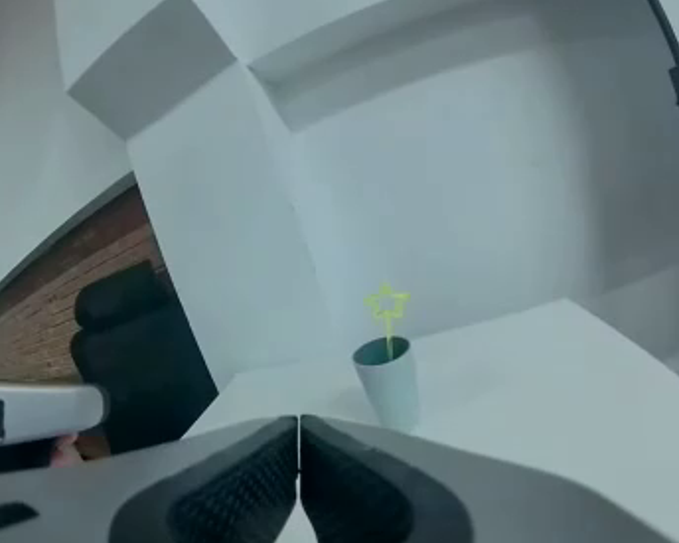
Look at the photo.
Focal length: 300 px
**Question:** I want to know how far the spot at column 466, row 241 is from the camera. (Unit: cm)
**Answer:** roughly 74.9 cm

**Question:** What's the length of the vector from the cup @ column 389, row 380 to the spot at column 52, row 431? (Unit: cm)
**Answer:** roughly 32.7 cm

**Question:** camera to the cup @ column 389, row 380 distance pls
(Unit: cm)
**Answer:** roughly 34.8 cm

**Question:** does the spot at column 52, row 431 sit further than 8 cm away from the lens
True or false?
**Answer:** true

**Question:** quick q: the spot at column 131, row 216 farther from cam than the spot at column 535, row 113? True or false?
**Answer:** true

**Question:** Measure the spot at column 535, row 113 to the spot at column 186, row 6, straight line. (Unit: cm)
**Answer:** roughly 83.0 cm

